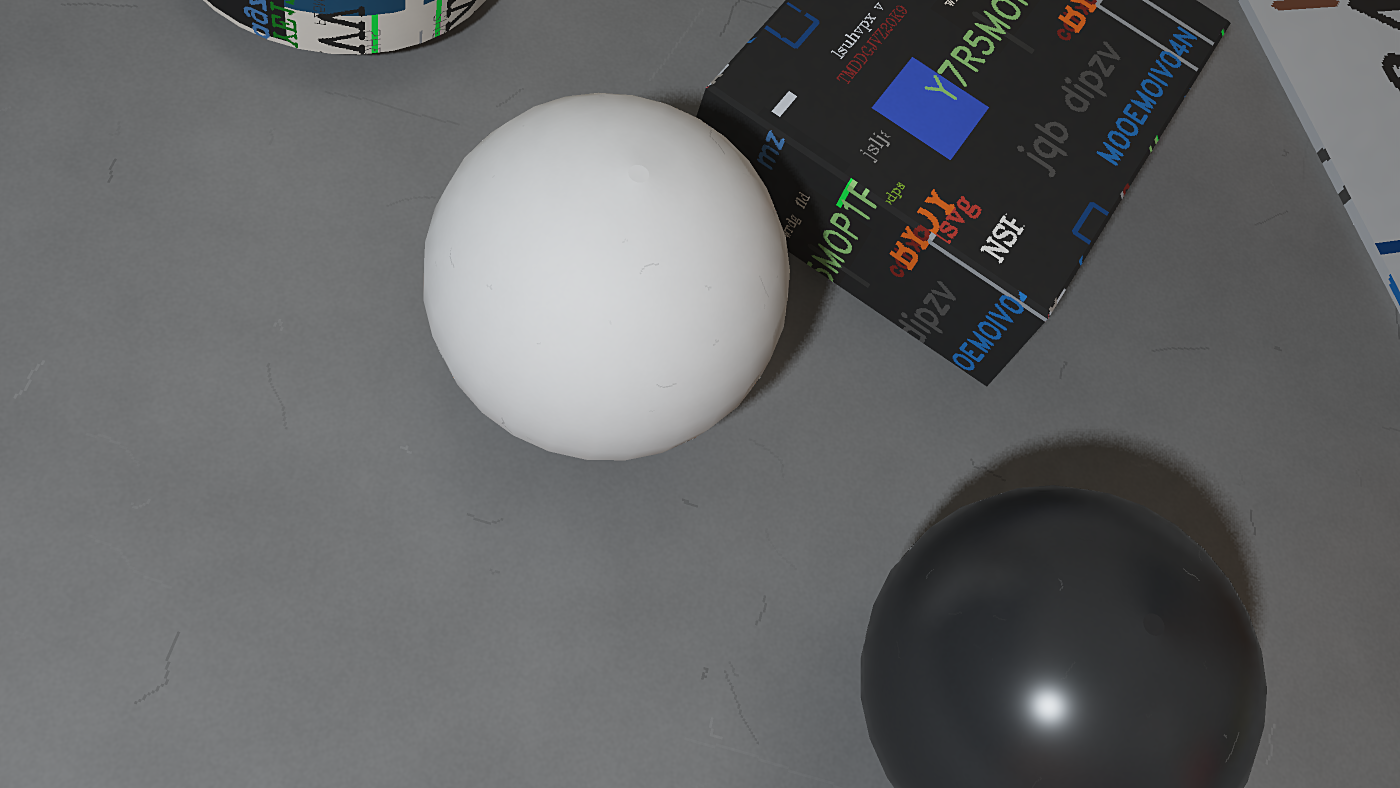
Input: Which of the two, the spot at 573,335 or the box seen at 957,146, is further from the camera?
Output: The box seen at 957,146.
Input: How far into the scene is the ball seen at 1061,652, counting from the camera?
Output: The camera is 0.172 metres from the ball seen at 1061,652.
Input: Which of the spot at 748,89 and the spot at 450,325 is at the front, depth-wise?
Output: Looks like the spot at 450,325.
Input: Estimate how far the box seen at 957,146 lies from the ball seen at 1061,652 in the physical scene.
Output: About 0.102 metres, straight-line.
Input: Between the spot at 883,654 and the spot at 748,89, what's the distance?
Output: Straight line: 0.102 metres.
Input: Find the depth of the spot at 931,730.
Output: Its depth is about 0.179 metres.
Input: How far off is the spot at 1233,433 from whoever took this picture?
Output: I'd estimate 0.259 metres.
